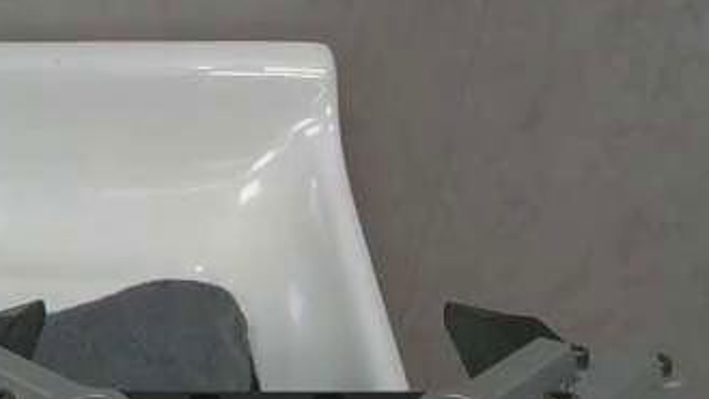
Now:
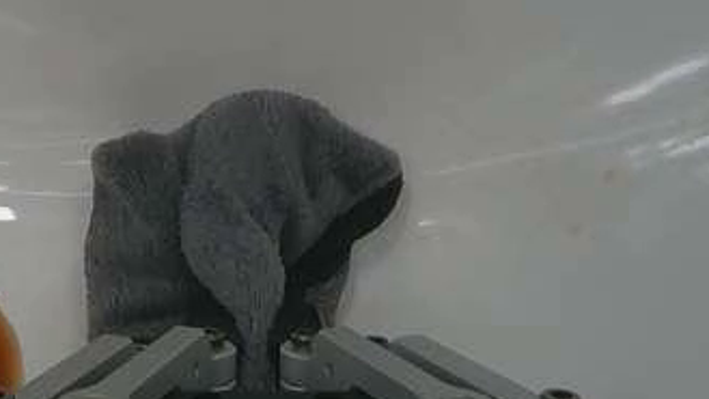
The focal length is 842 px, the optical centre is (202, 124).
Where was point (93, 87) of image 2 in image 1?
out of view
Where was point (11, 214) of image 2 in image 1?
out of view
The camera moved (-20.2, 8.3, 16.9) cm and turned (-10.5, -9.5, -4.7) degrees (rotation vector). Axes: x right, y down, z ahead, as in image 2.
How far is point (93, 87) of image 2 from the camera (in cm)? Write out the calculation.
In image 1: out of view, so can't triangulate
Depth ~ 24.2 cm
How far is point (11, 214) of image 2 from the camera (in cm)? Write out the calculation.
In image 1: out of view, so can't triangulate
Depth ~ 25.2 cm
